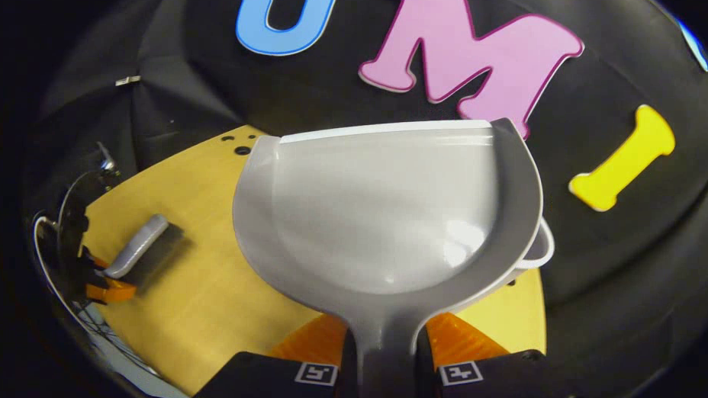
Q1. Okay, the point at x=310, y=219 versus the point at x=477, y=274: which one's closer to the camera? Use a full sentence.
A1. Of the point at x=310, y=219 and the point at x=477, y=274, nearest the camera position is the point at x=477, y=274.

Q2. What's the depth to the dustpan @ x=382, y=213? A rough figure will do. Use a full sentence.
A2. The distance from the camera to the dustpan @ x=382, y=213 comes out to 15 cm.

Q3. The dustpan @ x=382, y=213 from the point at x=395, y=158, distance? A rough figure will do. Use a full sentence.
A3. From the dustpan @ x=382, y=213 to the point at x=395, y=158 it is 4 cm.

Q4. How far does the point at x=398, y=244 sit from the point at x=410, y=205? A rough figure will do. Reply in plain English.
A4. Straight-line distance, the point at x=410, y=205 to the point at x=398, y=244: 3 cm.

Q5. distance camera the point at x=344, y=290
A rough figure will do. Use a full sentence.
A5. The camera is separated from the point at x=344, y=290 by 13 cm.

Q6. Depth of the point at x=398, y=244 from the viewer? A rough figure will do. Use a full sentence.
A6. From the viewpoint of this photo, the point at x=398, y=244 is 14 cm away.

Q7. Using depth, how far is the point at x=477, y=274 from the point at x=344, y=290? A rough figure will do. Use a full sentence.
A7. A string stretched from the point at x=477, y=274 to the point at x=344, y=290 would measure 7 cm.

